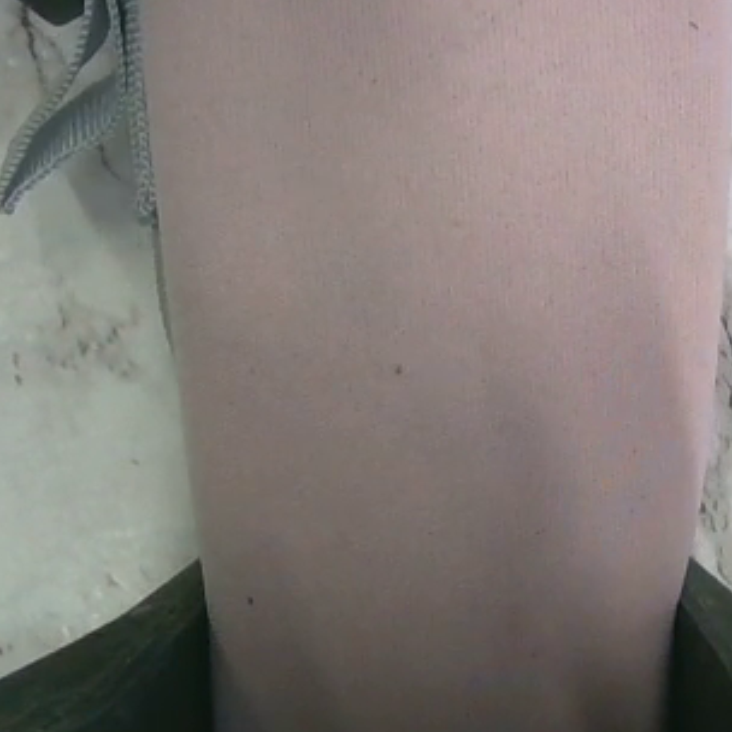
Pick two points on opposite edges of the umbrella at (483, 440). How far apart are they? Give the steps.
Real span ≈ 5.9 cm
Edges: (189, 440), (706, 440)
Span in pixels = 706 - 189 = 517 px
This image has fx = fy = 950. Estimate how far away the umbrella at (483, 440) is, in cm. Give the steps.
Depth = focal length * real span / span in pixels = 950 * 5.9 / 517 = 10.8 cm
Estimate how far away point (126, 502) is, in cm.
16.2
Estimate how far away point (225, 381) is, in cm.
10.3
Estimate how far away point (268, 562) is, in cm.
10.7
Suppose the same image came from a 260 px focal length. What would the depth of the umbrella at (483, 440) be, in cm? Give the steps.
Depth = focal length * real span / span in pixels = 260 * 5.9 / 517 = 3.0 cm
